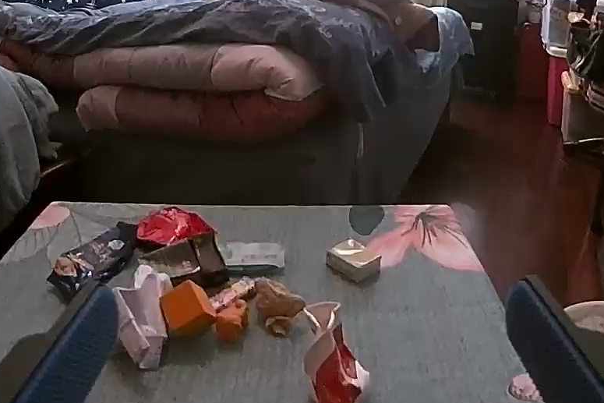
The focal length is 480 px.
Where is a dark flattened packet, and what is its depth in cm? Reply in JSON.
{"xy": [189, 259], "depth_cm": 47.5}
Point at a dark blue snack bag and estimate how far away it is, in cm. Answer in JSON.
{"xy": [92, 261], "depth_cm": 48.6}
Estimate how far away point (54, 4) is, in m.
1.97
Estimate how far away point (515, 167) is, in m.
1.97
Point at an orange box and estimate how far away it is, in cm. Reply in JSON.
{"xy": [189, 308], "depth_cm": 38.4}
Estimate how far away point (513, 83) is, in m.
2.79
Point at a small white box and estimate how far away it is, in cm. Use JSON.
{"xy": [354, 259], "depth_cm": 49.0}
